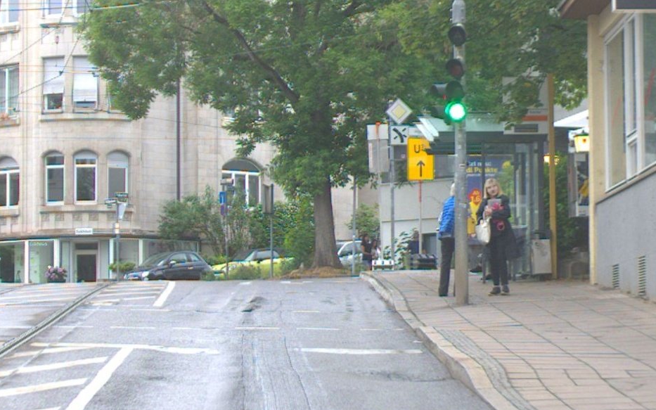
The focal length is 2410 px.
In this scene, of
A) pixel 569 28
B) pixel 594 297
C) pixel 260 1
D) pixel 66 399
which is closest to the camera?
pixel 66 399

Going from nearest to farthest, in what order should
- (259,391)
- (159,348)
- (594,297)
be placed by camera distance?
1. (259,391)
2. (159,348)
3. (594,297)

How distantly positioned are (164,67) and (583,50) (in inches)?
1602

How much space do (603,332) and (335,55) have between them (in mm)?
47281

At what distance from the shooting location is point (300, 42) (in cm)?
6863

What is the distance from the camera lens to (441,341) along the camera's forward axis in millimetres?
24965

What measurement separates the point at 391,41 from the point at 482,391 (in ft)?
162

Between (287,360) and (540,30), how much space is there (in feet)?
66.3

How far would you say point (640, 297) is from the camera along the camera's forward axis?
31046mm

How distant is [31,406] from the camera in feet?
54.4

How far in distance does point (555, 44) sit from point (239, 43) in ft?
122

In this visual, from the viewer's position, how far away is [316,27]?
69.0 metres

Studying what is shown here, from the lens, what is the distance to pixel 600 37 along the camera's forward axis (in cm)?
3831

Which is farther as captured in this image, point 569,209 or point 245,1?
point 245,1

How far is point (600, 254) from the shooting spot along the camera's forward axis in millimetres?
38848

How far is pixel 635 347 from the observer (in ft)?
74.2

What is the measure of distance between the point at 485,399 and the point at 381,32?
5092 cm

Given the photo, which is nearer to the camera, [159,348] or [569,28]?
[159,348]

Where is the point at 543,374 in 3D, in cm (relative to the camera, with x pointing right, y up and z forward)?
(174, -136, 1947)

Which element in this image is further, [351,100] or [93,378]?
[351,100]

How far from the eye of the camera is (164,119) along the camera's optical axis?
261ft

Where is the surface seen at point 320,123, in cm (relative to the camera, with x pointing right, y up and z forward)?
(-20, 239, 7103)

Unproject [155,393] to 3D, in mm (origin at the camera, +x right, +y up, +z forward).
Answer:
(-1304, -1419, 18214)
